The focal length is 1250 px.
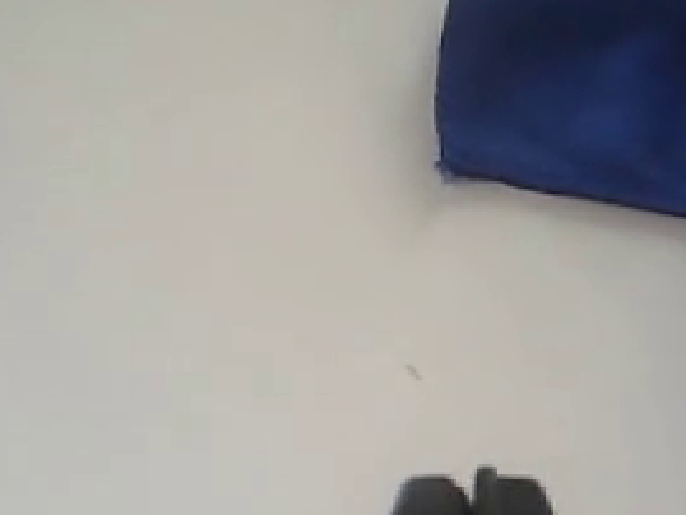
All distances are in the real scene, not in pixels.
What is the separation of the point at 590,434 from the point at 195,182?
158 mm

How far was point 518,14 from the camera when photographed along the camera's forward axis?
409mm

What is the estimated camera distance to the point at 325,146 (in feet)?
1.403

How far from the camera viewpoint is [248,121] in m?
0.437

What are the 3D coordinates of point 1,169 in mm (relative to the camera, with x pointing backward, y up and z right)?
(-443, 30, -116)

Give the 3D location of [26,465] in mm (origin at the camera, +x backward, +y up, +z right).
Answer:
(-393, -63, -95)

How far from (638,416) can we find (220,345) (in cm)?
13.2

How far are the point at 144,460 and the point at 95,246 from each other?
0.077 m

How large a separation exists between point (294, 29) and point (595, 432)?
183mm

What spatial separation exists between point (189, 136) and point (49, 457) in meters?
0.117

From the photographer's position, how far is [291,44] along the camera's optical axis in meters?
0.449

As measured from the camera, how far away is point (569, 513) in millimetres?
359

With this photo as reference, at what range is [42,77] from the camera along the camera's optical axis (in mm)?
458

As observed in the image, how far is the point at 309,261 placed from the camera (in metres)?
0.409

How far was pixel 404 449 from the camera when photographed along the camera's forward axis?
376 millimetres

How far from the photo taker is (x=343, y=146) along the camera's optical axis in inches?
16.79

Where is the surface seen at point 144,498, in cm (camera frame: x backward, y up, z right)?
(-38.2, -7.2, -5.9)

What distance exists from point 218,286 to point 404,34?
0.113 meters
